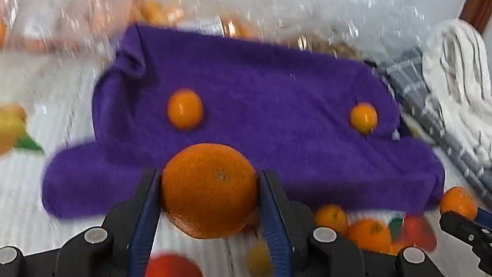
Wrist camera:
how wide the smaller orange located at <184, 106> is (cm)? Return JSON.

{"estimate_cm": 3.2}

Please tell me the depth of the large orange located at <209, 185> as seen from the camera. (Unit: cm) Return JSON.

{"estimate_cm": 10.7}

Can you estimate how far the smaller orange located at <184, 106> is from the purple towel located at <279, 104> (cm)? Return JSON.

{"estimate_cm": 12.3}

